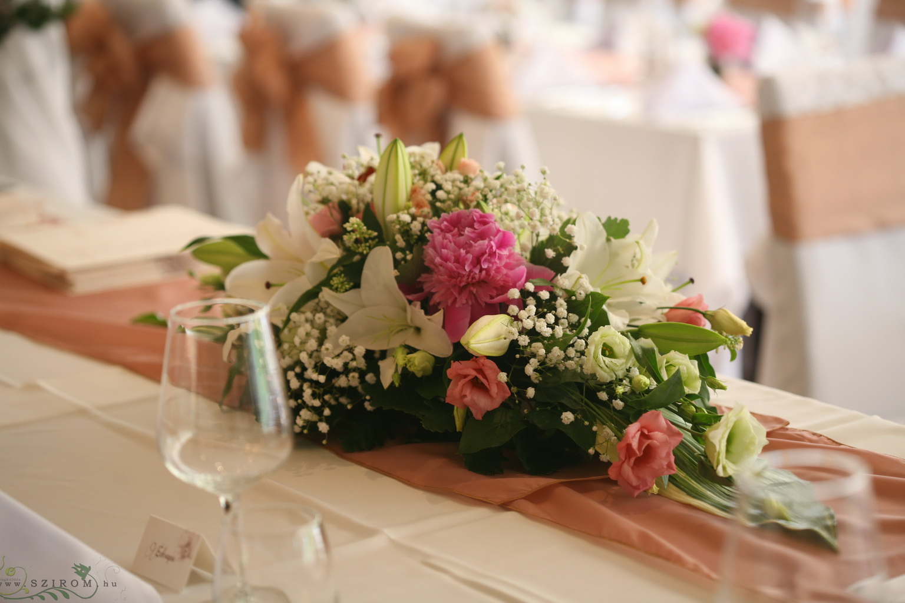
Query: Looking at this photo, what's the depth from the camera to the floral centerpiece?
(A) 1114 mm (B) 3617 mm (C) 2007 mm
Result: A
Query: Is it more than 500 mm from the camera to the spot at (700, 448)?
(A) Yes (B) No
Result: A
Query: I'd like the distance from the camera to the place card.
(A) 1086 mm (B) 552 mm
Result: A
